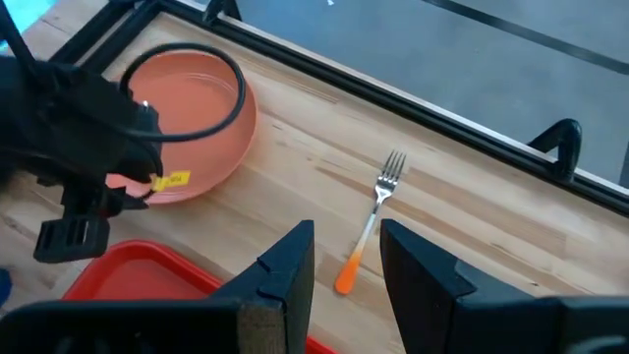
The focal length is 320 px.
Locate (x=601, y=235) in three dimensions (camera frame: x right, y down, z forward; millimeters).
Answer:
(381, 77, 426)

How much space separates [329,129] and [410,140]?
0.123 meters

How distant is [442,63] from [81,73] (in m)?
1.709

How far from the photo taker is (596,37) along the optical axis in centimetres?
165.6

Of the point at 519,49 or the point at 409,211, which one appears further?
the point at 519,49

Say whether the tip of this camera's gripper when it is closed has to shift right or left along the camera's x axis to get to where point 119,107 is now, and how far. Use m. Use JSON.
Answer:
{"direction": "left", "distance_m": 0.147}

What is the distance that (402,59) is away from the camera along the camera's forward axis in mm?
1637

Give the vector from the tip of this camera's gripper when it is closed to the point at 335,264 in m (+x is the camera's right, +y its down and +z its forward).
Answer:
(0.011, 0.094, 0.310)

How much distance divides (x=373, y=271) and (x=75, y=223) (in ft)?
1.070

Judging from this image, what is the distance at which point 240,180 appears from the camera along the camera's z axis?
1.518 feet

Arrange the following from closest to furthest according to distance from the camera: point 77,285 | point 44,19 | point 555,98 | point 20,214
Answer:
point 77,285
point 20,214
point 44,19
point 555,98

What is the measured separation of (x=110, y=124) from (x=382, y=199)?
0.333 m

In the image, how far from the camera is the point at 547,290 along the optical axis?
1.321ft

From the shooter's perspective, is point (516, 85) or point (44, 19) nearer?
point (44, 19)

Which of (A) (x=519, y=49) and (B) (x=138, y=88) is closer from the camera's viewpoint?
(B) (x=138, y=88)

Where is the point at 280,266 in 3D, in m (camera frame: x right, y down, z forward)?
(-0.008, 0.020, 0.071)

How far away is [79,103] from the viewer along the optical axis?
19.1cm

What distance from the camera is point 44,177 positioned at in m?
0.266

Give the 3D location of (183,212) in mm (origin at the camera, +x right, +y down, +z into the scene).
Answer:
(-190, 48, 446)

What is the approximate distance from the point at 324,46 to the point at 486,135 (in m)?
1.380

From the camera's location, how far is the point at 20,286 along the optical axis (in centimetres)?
41.3

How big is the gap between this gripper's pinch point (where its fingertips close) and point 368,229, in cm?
33.2

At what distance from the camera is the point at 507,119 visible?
1494 millimetres

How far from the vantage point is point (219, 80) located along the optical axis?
0.509 meters

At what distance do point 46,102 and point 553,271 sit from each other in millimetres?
541

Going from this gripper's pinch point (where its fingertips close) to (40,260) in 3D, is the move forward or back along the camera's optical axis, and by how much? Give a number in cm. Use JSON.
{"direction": "forward", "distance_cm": 15.4}

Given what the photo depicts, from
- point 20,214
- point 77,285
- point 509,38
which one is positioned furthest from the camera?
point 509,38
